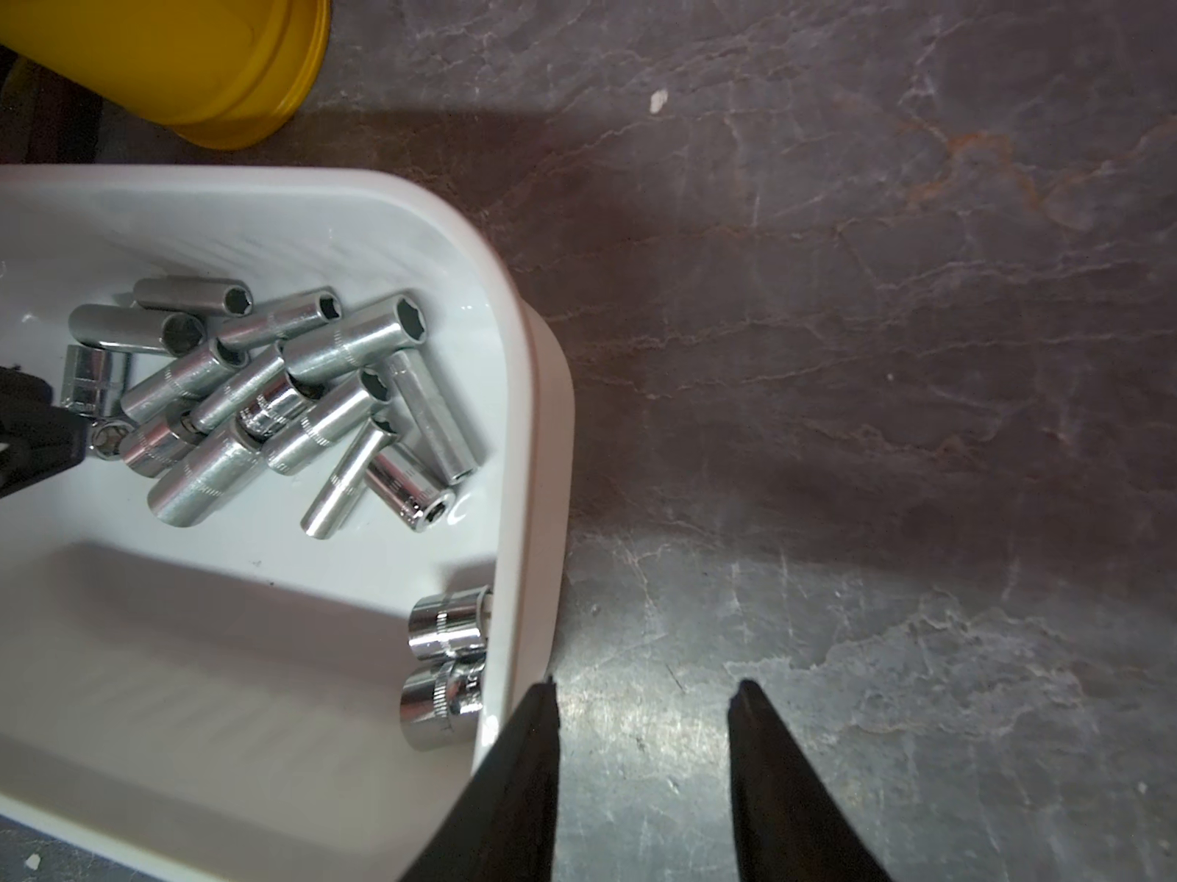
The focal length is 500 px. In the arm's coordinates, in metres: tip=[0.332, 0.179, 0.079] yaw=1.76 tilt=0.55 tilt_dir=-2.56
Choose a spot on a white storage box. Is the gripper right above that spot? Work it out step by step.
White storage box: pixel (171, 675)
Where the gripper would land: (687, 611)
Error right in the picture ≈ -0.193 m
Error up in the picture ≈ -0.032 m
Picture right, in the arm's axes = (cos(yaw), sin(yaw)) = (cos(1.76), sin(1.76)) = (-0.188, 0.982)
Picture up, in the arm's axes = (-sin(yaw), cos(yaw)) = (-0.982, -0.188)
Move = error right × picture right + error up × picture up = -0.193 × (-0.188, 0.982) + (-0.032) × (-0.982, -0.188) = (0.068, -0.184) m
New position = tip + move = (0.332, 0.179) + (0.068, -0.184) = (0.400, -0.005) m
Distance to move = √(0.068² + (-0.184)²) = 0.196 m
Lined up (within 0.02 m)? 0.196 ≥ 0.02, so no
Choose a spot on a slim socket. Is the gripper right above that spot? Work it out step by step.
Slim socket: pixel (123, 328)
Where the gripper would land: (687, 611)
Error right in the picture ≈ -0.220 m
Error up in the picture ≈ 0.091 m
Picture right, in the arm's axes = (cos(yaw), sin(yaw)) = (cos(1.76), sin(1.76)) = (-0.188, 0.982)
Picture up, in the arm's axes = (-sin(yaw), cos(yaw)) = (-0.982, -0.188)
Move = error right × picture right + error up × picture up = -0.220 × (-0.188, 0.982) + 0.091 × (-0.982, -0.188) = (-0.048, -0.233) m
New position = tip + move = (0.332, 0.179) + (-0.048, -0.233) = (0.284, -0.054) m
Distance to move = √((-0.048)² + (-0.233)²) = 0.238 m
Lined up (within 0.02 m)? 0.238 ≥ 0.02, so no
